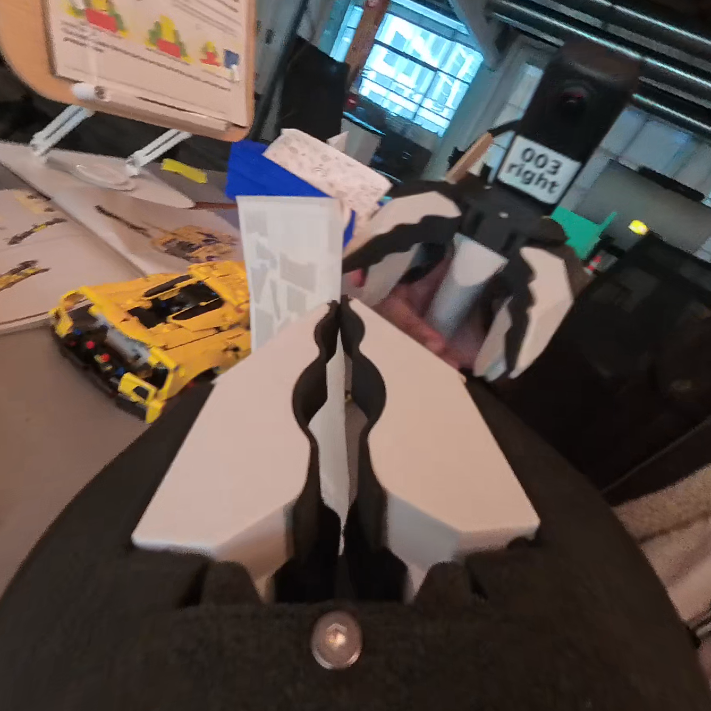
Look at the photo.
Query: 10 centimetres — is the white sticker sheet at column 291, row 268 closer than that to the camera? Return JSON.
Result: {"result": false}
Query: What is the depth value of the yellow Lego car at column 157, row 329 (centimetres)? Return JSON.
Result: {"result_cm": 30.6}
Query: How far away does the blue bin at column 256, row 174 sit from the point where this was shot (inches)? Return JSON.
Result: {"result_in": 29.4}
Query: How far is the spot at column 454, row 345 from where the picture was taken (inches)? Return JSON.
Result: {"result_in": 10.9}
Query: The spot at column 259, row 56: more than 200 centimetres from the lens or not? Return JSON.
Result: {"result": true}
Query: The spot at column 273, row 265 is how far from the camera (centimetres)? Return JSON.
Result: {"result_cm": 14.4}
